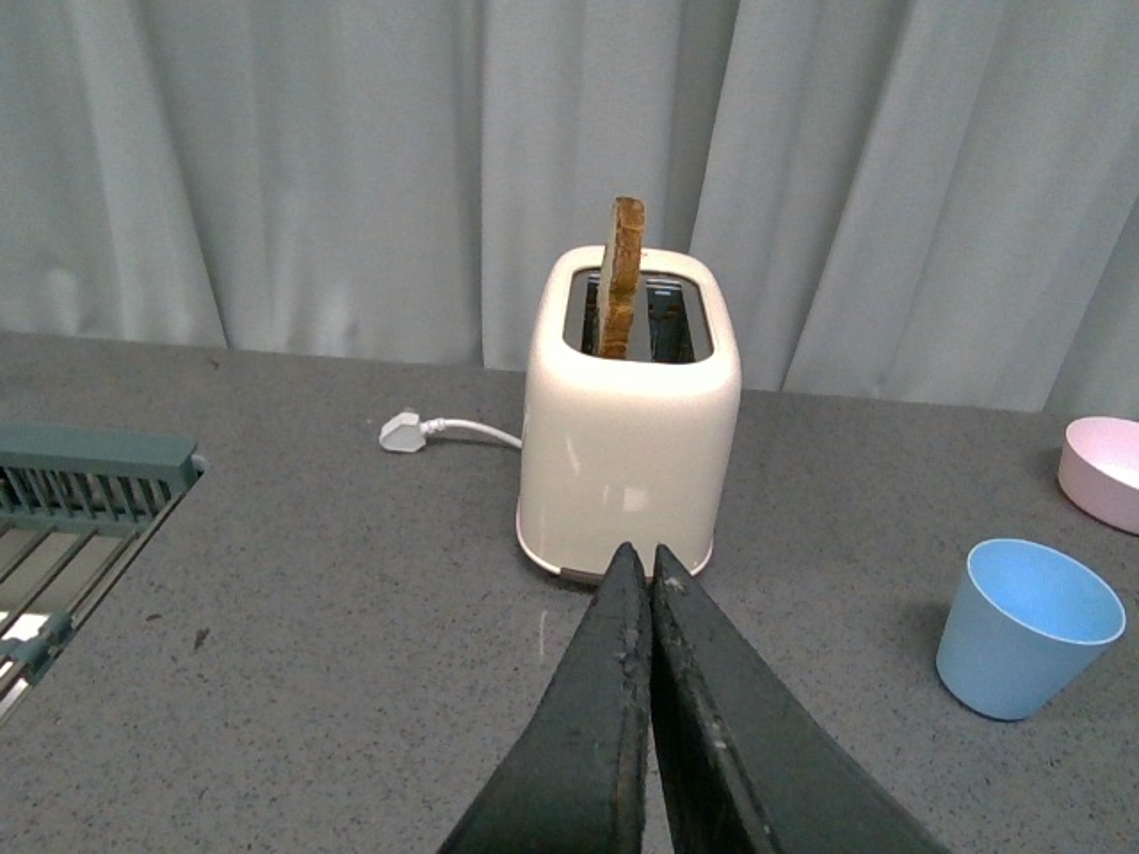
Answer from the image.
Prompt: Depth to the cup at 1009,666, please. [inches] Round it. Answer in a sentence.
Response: Seen from the camera, the cup at 1009,666 lies at a depth of 15 inches.

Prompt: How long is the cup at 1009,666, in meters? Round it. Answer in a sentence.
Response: The longest side of the cup at 1009,666 is approximately 0.10 meters.

